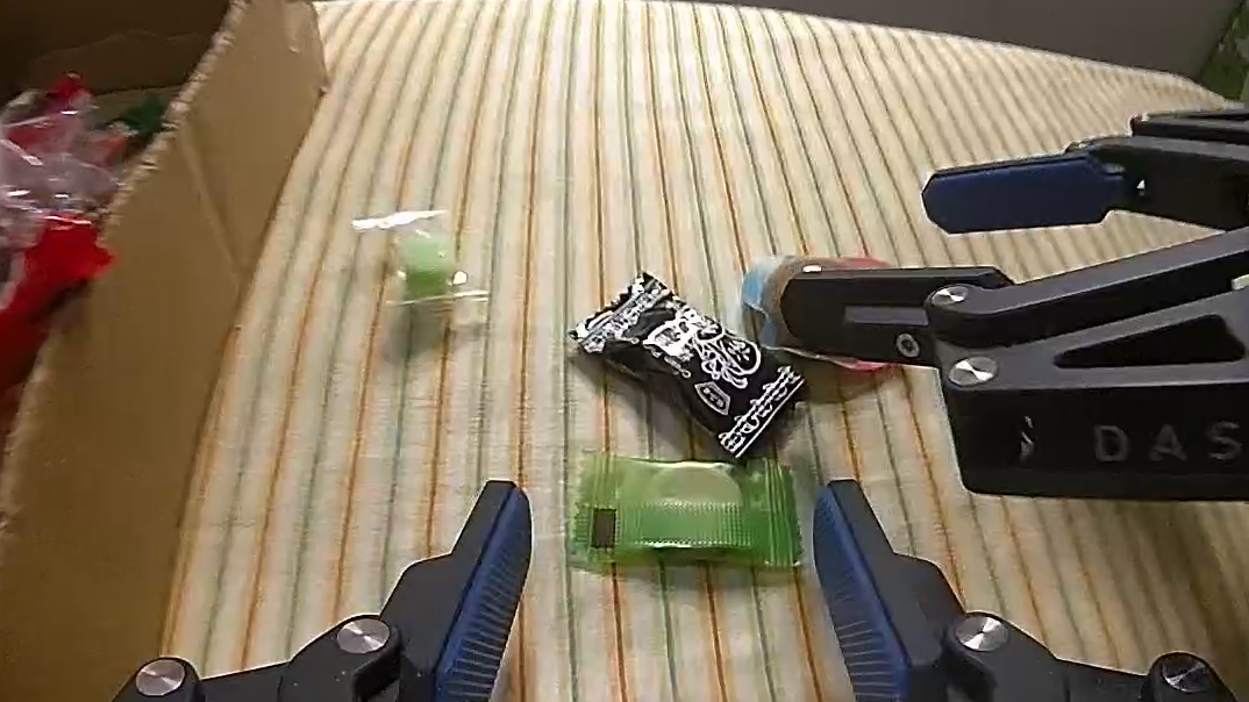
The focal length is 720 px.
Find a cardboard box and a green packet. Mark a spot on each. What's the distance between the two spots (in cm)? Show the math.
Cardboard box: at (211, 11), depth ≈ 19.1 cm
Green packet: at (630, 509), depth ≈ 14.4 cm
Gap in the image plane ≈ 20.6 cm
Depth gap = 19.1 − 14.4 = 4.7 cm
Total distance = √(gap in the image plane² + depth gap²) = √(20.6² + 4.7²) = 21.1 cm
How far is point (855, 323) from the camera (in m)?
0.138
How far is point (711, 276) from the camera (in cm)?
18.9
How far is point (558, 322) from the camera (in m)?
0.173
